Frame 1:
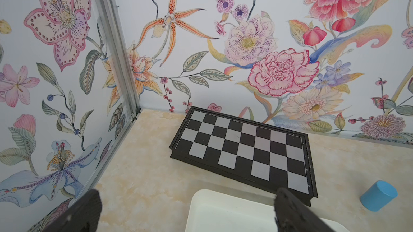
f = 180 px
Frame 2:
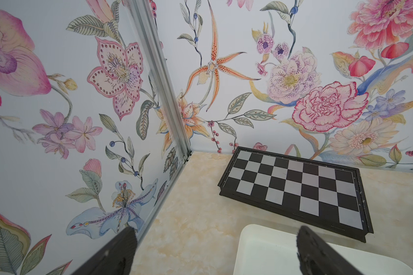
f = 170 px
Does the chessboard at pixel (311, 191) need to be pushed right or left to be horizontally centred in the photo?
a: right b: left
b
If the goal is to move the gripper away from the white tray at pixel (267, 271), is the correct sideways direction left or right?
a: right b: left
b
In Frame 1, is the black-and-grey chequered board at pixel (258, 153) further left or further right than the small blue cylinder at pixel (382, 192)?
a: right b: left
b
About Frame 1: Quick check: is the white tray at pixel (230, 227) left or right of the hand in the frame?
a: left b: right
b
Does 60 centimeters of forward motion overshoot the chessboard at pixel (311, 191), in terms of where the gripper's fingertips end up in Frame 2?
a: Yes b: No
a
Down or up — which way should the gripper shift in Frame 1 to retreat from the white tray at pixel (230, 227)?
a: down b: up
b
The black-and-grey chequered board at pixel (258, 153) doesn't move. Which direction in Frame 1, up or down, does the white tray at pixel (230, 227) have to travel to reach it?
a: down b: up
b
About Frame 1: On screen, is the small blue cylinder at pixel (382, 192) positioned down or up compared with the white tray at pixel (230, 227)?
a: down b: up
b
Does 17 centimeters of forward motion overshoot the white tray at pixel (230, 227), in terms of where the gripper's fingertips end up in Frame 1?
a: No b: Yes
b
